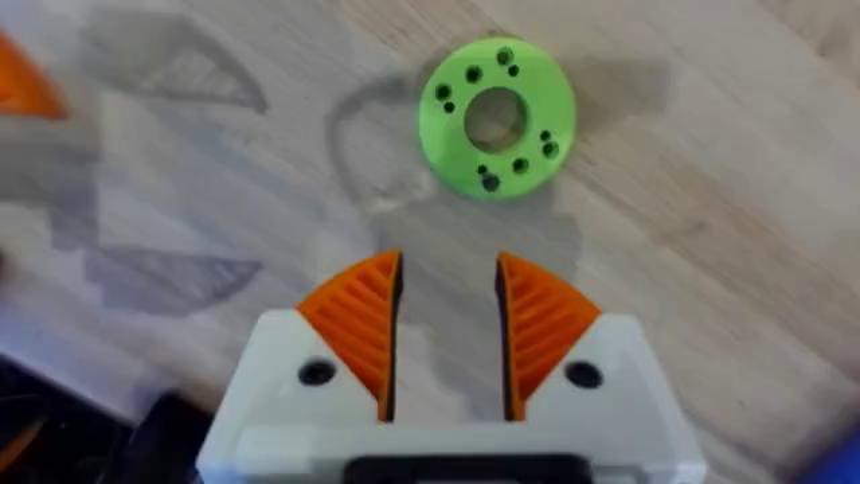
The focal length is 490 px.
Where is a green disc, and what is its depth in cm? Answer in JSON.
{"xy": [497, 62], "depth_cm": 26.8}
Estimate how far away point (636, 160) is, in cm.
30.0
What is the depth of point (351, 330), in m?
0.13
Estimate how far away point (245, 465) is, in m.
0.09
